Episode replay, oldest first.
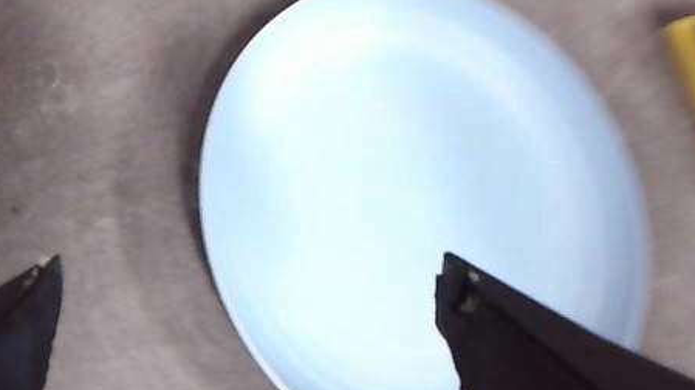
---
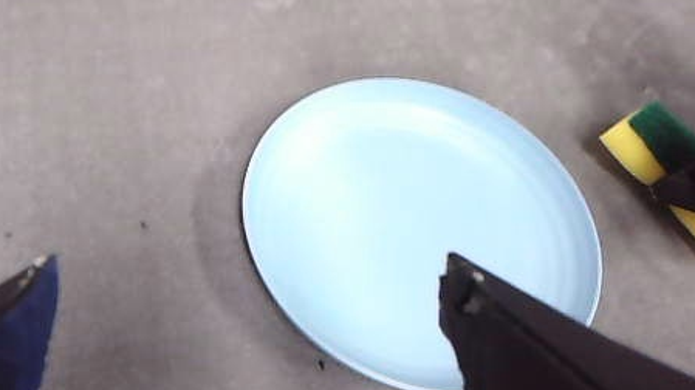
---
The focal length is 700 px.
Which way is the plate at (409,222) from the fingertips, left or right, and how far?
Roughly 9.3 centimetres right.
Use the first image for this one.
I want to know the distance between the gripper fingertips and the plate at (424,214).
The fingertips are 18.5 centimetres from the plate at (424,214).
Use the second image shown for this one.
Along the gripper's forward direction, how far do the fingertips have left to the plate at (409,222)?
It's 25.3 centimetres.
